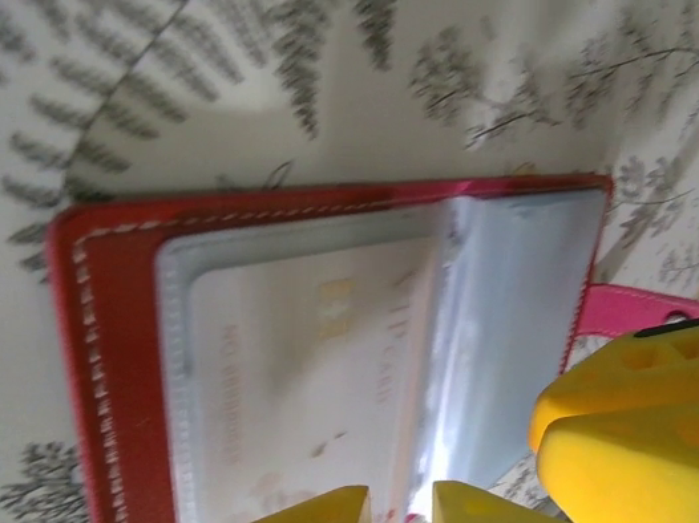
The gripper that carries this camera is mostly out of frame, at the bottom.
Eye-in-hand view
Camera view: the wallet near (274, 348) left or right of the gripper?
For the wallet, it's left.
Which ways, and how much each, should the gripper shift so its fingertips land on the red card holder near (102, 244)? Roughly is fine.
Shift 2 in left, 2 in up and 0 in back.
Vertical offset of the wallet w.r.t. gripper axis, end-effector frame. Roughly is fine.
The wallet is 1 in up.
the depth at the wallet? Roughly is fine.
Estimated at 4 in.
